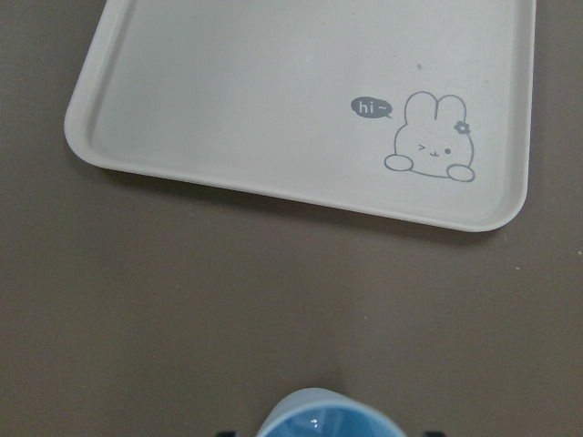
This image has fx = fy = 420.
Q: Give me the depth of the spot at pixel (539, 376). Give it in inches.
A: Roughly 10.5 inches.
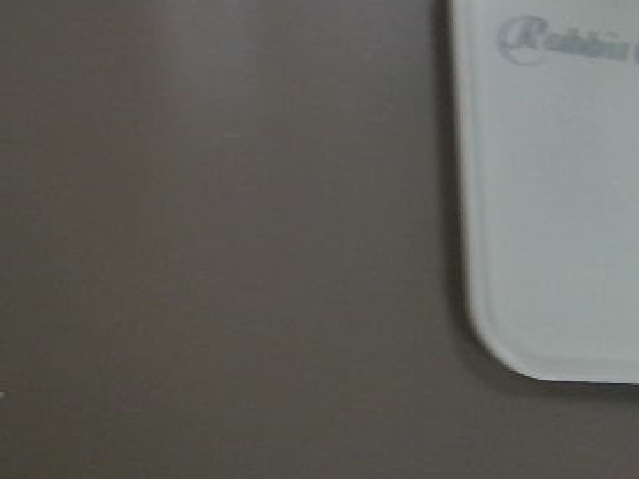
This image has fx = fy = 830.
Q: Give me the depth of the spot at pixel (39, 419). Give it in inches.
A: Roughly 12.5 inches.
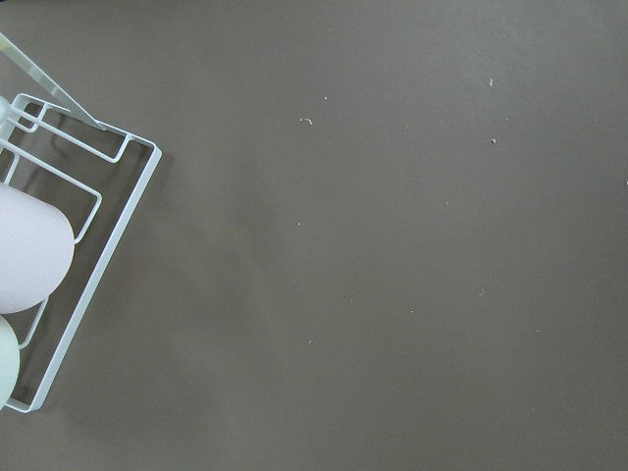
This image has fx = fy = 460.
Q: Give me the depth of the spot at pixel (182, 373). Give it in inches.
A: Roughly 14.0 inches.
